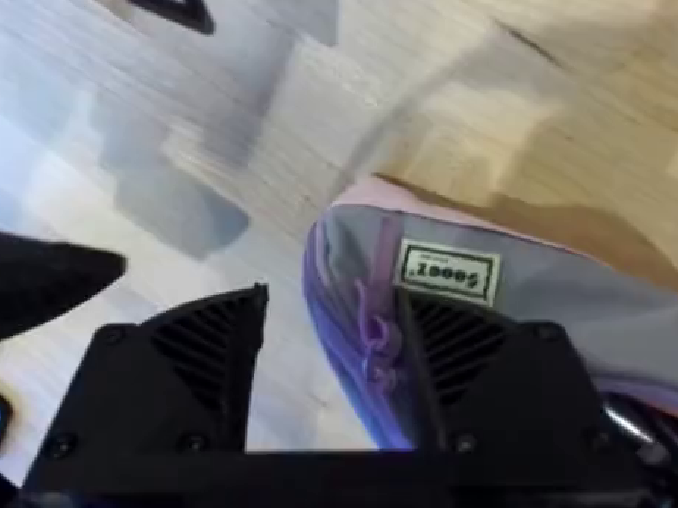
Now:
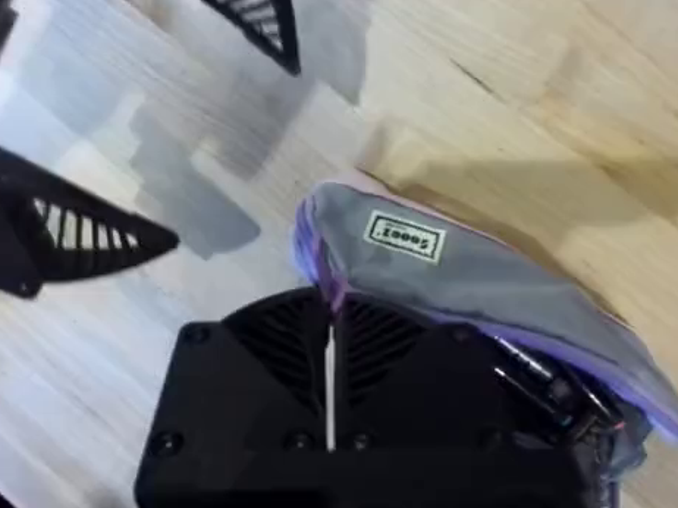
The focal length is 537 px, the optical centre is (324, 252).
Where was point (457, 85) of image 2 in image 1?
[503, 54]
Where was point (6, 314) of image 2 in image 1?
[23, 346]
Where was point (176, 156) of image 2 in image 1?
[165, 174]
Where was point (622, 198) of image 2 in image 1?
out of view
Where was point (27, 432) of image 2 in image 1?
hidden
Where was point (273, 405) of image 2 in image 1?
on the gripper
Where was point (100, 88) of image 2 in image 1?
[71, 101]
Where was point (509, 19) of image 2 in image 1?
out of view
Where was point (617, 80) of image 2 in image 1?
out of view
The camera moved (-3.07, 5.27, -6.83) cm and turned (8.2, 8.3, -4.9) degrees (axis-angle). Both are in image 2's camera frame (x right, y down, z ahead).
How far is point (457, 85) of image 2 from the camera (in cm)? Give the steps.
Match in image 1: (503, 54)
Lens distortion: small
Corrected for the turn = (503, 54) rotated by (-8.2, -8.3, 4.9) degrees = (427, 154)
Disparity in y = 154 - 85 = 69 px
Pixels from centre = 154 - 252 = -98 px
Depth = (focal length * move down - pixels from centre * move ahead) / disparity = (537 * 5.27 - (-98) * (-6.83)) / 69 = (2829.99 - 669.34) / 69 = 2160.65 / 69 = 31.3 cm
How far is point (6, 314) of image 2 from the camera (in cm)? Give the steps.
Match in image 1: (23, 346)
Lens distortion: small
Corrected for the turn = (23, 346) rotated by (-8.2, -8.3, 4.9) degrees = (-114, 408)
Disparity in x = -114 - 6 = -120 px
Pixels from centre = -114 - 324 = -438 px
Depth = (focal length * move right - pixels from centre * move ahead) / disparity = (537 * (-3.07) - (-438) * (-6.83)) / (-120) = (-1648.59 - 2991.54) / (-120) = -4640.13 / (-120) = 38.7 cm
